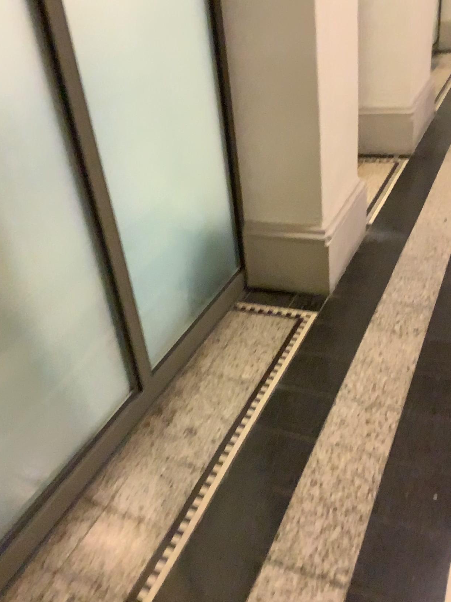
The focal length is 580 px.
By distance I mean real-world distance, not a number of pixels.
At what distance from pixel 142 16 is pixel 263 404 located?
4.01 feet

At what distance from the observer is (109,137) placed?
5.14ft

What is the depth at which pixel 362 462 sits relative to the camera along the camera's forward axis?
1625mm

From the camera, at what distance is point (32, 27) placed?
4.19ft

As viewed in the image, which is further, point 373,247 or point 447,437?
point 373,247

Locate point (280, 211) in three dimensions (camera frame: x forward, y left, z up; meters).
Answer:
(2.28, -0.22, 0.35)

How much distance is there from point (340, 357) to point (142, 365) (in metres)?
0.70

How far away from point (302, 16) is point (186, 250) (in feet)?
2.83

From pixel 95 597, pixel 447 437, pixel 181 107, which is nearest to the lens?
pixel 95 597

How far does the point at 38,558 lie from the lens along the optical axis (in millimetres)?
1470

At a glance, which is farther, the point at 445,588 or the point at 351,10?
the point at 351,10

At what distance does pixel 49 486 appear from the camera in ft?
5.04

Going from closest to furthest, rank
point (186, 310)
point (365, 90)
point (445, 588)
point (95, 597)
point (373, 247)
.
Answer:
point (445, 588)
point (95, 597)
point (186, 310)
point (373, 247)
point (365, 90)

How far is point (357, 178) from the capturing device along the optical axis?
310 centimetres

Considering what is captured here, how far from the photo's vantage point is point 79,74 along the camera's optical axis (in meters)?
1.42

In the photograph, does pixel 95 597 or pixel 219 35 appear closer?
pixel 95 597

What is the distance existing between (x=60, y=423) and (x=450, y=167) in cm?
293

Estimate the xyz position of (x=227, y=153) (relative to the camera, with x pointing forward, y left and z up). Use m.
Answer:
(2.25, -0.01, 0.57)

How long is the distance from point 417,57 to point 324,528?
326 cm

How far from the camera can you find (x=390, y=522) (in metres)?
1.44

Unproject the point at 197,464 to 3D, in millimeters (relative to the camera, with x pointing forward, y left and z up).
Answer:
(1689, 81, -479)

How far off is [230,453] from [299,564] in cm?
41

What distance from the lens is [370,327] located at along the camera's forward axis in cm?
218
